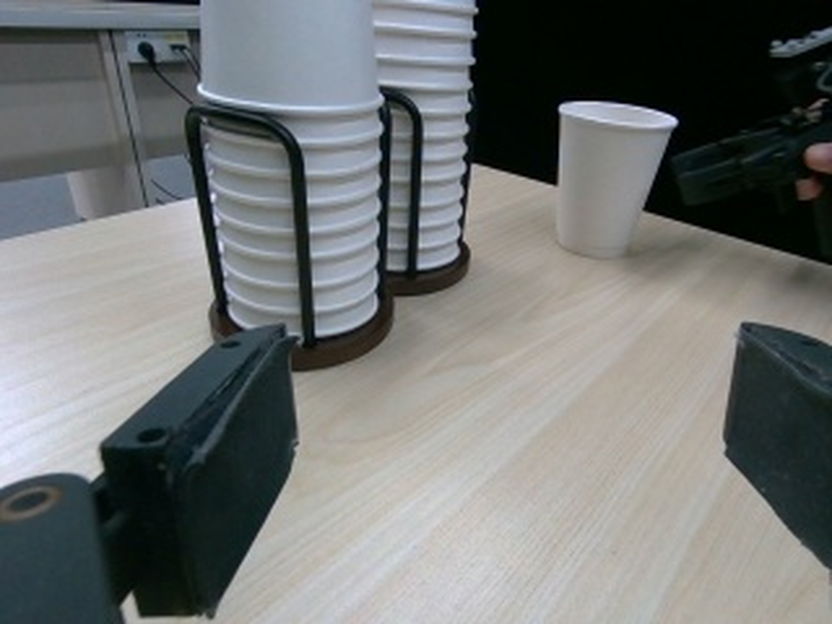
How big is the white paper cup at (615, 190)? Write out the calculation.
Actual span ≈ 12.3 cm
Endpoints: (613, 257), (619, 106)
Span in pixels = √((619 − 613)² + (257 − 106)²) = 151 px
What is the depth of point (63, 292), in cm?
35.1
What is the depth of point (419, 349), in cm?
32.5
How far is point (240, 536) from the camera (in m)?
0.077
